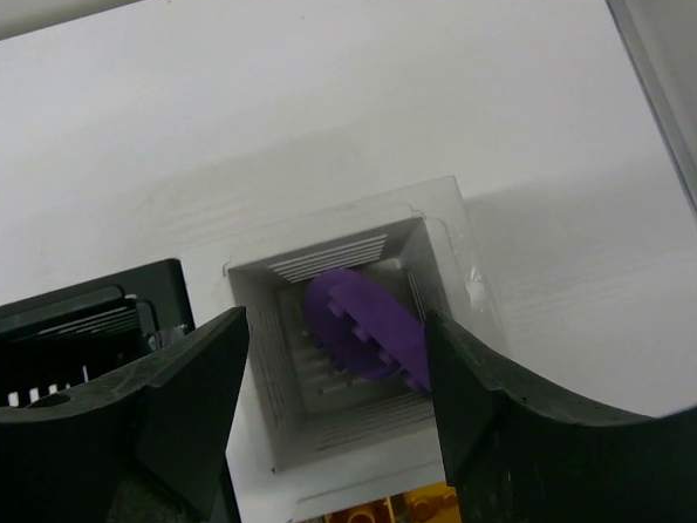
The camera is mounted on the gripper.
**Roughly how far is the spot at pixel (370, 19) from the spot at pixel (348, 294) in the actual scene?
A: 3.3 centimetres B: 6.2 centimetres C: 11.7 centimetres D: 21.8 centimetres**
D

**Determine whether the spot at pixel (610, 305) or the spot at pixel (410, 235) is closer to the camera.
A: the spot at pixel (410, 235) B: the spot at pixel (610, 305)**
A

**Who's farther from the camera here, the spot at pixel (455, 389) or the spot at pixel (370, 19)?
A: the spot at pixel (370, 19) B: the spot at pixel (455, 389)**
A

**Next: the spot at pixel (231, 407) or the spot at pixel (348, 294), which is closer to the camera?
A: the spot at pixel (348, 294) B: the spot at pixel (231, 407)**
B

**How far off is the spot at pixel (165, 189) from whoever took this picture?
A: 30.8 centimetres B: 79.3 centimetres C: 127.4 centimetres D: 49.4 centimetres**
A

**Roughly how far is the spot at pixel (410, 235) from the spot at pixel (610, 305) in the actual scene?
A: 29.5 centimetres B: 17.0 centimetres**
B

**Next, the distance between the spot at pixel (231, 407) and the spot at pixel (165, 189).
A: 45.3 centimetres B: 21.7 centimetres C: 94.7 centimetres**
B

